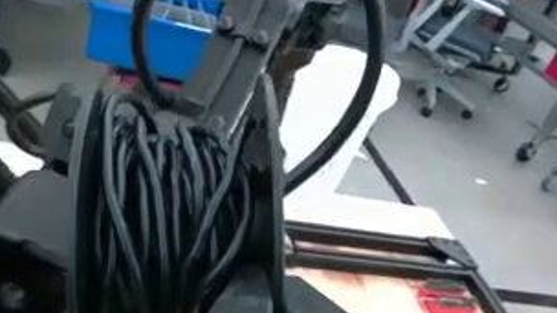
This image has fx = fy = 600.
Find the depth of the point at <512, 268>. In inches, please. Maybe 102 in.
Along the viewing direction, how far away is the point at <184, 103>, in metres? Its depth is about 0.32 m.
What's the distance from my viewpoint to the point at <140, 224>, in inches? 4 in from the camera.
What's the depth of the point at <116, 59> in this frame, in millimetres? Roughly 2060 mm.
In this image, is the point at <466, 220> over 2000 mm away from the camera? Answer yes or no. Yes.
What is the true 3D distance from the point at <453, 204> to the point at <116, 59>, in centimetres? Looks like 172 cm.
